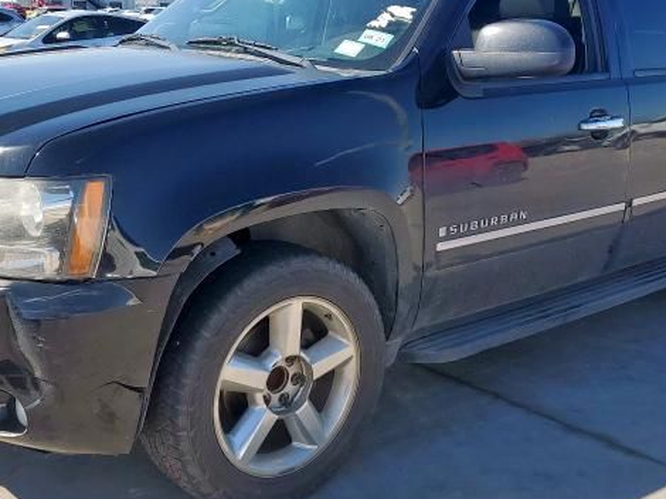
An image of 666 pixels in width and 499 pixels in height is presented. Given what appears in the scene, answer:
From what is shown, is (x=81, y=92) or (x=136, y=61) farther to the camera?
(x=136, y=61)

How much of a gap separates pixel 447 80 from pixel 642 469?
5.28ft

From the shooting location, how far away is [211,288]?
269cm

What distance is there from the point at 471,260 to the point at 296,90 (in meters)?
1.01

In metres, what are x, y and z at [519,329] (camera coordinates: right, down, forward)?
(0.75, 0.32, 3.66)

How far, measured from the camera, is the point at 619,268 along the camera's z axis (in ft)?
14.1

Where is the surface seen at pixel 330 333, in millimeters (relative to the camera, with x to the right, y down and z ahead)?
(-7, 284, 3045)

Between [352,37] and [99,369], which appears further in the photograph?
[352,37]

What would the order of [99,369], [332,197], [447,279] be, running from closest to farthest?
1. [99,369]
2. [332,197]
3. [447,279]

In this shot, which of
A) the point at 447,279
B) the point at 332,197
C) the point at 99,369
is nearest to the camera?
the point at 99,369

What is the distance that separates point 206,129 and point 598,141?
6.22 ft

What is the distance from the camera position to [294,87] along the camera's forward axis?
9.39 feet

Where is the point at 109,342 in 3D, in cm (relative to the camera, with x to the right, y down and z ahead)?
(-60, 25, 241)

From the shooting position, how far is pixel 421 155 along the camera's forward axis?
3.11 metres

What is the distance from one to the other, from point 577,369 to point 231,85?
2.35 m

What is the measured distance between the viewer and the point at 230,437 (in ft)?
9.36

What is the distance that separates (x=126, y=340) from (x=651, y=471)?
80.7 inches

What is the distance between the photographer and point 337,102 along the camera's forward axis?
2.91 m

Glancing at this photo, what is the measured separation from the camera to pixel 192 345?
2.61 metres

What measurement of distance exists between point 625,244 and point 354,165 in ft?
6.00

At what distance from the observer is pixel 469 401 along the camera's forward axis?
12.8ft

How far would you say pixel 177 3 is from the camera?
4312 millimetres

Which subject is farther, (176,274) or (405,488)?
(405,488)
